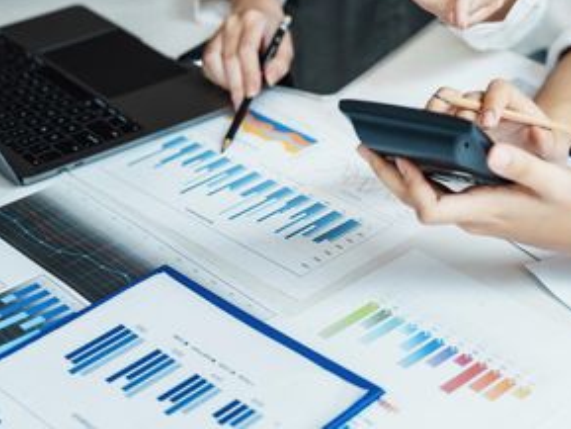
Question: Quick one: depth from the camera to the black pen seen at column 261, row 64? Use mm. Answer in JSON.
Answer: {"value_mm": 1480}

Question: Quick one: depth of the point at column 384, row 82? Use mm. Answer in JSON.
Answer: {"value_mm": 1505}

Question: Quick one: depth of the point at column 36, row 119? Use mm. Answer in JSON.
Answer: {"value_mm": 1400}

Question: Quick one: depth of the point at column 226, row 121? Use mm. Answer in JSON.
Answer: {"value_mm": 1433}

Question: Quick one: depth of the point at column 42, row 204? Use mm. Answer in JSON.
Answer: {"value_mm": 1312}

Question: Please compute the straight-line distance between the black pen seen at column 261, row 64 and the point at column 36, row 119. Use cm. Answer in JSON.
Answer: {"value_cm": 18.9}

